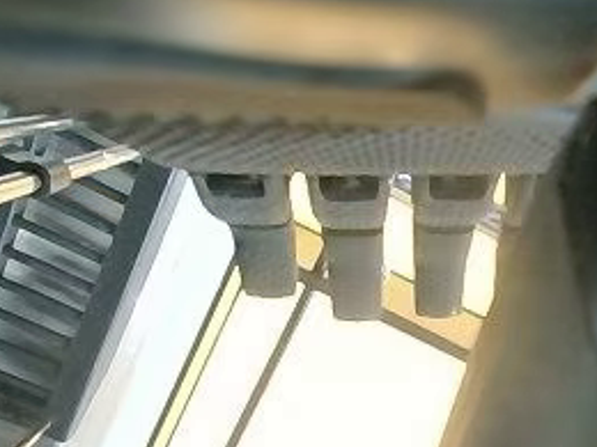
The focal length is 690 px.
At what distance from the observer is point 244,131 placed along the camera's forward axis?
0.080 metres

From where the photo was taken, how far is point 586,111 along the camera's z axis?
0.177ft

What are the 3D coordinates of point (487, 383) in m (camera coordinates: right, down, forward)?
(0.015, 0.012, 0.053)

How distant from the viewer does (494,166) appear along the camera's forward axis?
0.266 ft

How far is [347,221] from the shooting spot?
0.151 m

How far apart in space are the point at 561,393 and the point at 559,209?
0.013 m

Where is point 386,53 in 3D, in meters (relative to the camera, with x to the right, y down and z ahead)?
(0.007, -0.013, 0.057)

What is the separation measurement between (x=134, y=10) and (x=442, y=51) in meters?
0.022

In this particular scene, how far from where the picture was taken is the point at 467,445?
5.4 cm

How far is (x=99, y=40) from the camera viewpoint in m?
0.062

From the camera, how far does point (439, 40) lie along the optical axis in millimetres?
55

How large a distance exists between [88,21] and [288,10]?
0.60 inches

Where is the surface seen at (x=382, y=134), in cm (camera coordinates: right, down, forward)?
(0.9, -0.9, 7.5)

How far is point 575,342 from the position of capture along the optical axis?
1.77 inches

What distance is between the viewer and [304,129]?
3.00 inches

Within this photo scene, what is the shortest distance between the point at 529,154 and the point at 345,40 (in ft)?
0.094
